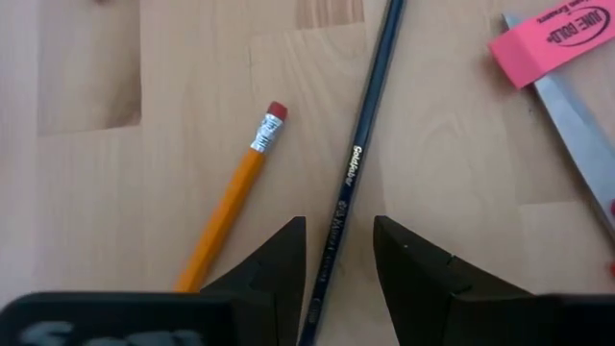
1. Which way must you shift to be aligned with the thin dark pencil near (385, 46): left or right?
Right.
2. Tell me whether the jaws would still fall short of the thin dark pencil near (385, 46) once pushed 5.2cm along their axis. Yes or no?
No.
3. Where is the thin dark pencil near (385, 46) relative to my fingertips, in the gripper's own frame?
Right: 1.9cm, up: 5.9cm, forward: 3.0cm.
